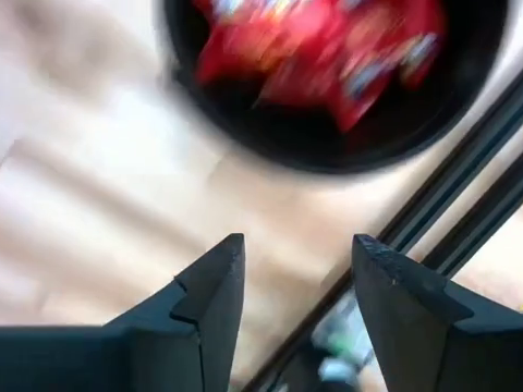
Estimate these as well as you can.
Q1. Give the coordinates of the black cup relative to where the fingertips meet when the gripper is closed, in millimetres, camera axes x right, y forward, z up.
A1. [-1, 76, 49]

Q2. Give the red candy wrapper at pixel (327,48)'s location relative to the fingertip point as (x, y, z) in millimetres; axes follow the camera with x right, y forward, z up.
A2. [17, 75, 95]

